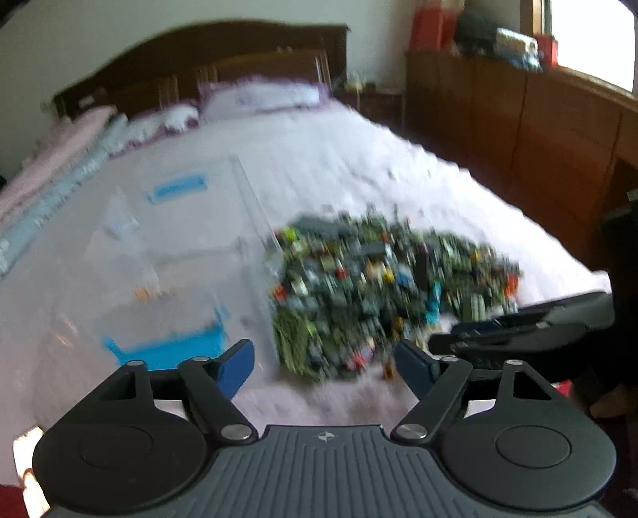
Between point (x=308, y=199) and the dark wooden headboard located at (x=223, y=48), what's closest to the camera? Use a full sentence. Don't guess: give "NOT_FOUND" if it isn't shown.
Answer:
In the depth comparison of point (x=308, y=199) and the dark wooden headboard located at (x=223, y=48), the closer one is point (x=308, y=199).
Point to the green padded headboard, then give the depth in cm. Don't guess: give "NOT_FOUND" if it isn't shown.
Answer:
NOT_FOUND
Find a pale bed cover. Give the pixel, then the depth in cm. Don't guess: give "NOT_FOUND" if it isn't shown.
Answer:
(x=359, y=158), 76 centimetres
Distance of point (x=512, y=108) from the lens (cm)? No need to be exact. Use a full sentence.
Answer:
From the lens, point (x=512, y=108) is about 108 centimetres away.
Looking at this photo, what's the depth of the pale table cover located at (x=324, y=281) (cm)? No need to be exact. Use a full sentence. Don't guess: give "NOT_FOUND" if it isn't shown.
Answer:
NOT_FOUND
